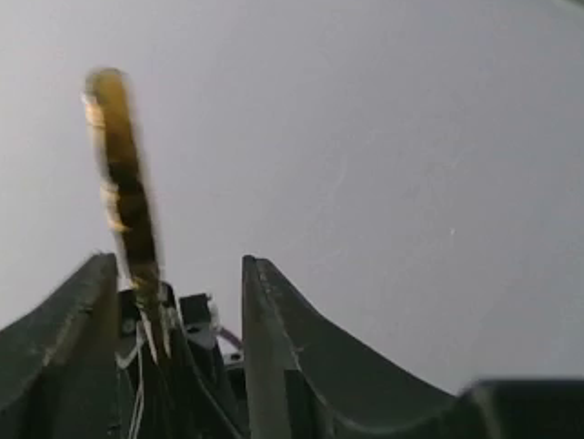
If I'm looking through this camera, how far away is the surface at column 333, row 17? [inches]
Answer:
Maybe 32.0 in.
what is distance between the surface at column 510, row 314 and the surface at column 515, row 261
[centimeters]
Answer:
approx 5.6 cm
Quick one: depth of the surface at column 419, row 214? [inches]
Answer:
That's 31.6 in.
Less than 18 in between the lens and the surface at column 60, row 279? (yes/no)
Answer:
No
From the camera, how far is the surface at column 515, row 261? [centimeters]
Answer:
Close to 80.1 cm.
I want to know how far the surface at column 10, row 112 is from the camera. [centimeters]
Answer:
Depth: 78.2 cm.
